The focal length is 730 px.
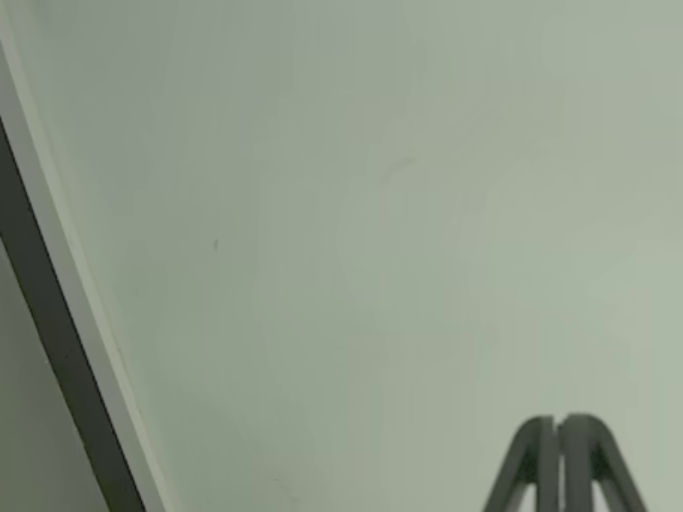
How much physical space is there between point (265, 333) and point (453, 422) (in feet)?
0.66

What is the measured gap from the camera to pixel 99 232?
2.473 feet

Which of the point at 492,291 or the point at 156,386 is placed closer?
the point at 492,291

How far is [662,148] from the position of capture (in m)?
0.58

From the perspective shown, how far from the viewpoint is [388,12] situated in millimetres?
611

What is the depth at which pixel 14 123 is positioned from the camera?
72.3 centimetres

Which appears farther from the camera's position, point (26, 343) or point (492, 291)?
point (26, 343)

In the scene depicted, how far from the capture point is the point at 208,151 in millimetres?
694

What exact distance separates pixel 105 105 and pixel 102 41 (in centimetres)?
5.1

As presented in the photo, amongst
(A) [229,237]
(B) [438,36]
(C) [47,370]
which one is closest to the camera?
(B) [438,36]

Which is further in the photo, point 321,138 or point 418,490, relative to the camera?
point 418,490

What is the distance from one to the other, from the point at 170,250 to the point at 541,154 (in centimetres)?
35.0

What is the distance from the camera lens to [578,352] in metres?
0.67

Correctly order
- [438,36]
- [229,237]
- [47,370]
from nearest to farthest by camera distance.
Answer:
1. [438,36]
2. [229,237]
3. [47,370]

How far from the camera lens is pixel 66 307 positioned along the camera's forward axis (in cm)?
78.6

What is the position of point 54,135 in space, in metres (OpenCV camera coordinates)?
(-0.235, -0.097, 0.728)

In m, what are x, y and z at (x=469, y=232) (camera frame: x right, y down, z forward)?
(0.112, -0.022, 0.656)

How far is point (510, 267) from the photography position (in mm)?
657

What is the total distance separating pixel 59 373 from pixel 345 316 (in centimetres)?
30.8

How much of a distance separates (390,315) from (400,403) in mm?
99

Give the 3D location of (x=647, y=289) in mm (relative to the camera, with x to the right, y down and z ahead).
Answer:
(273, 26, 629)

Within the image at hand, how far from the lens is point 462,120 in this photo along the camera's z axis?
0.62 m

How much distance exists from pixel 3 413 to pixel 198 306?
202 millimetres
